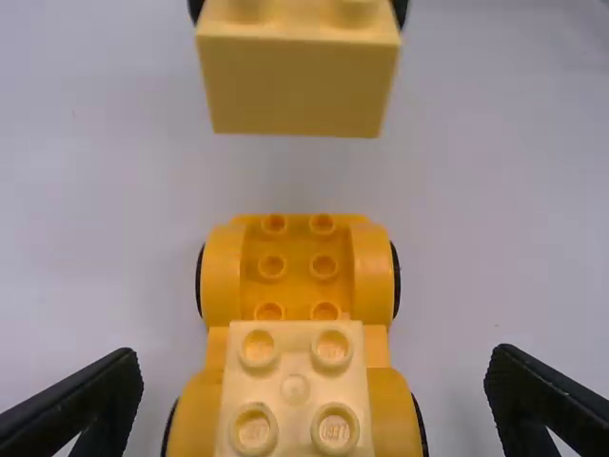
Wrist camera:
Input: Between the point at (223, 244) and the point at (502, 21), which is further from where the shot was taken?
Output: My answer is the point at (502, 21).
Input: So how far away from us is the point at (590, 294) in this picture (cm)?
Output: The point at (590, 294) sits about 13.7 centimetres away.
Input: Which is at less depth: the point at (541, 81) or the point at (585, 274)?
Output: That would be the point at (585, 274).
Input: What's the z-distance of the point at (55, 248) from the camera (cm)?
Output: Its depth is about 14.7 centimetres.
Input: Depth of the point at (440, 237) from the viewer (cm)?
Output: Looks like 15.2 centimetres.
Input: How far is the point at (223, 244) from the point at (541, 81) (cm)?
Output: That's roughly 21.8 centimetres.
